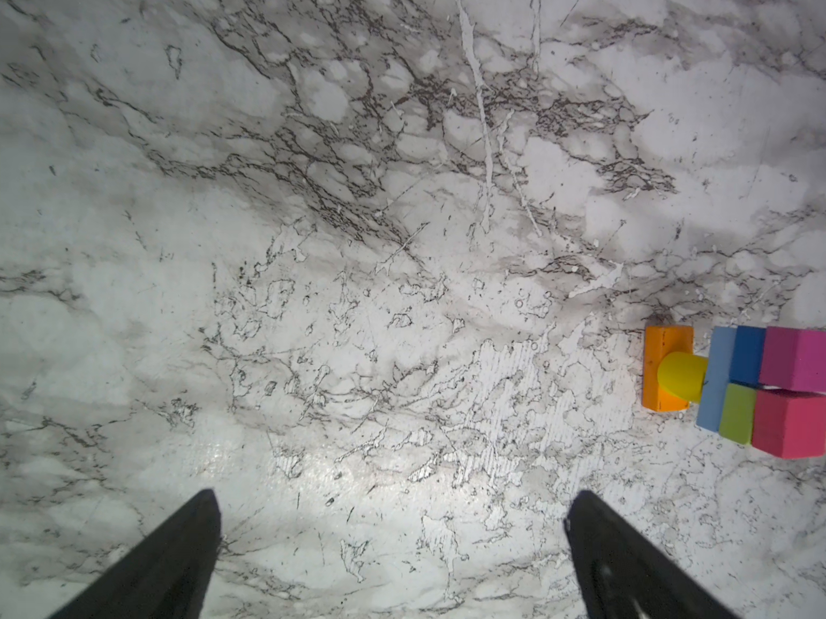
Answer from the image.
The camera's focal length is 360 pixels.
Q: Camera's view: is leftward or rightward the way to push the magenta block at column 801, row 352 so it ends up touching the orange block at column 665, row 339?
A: leftward
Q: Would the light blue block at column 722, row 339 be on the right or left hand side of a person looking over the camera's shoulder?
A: right
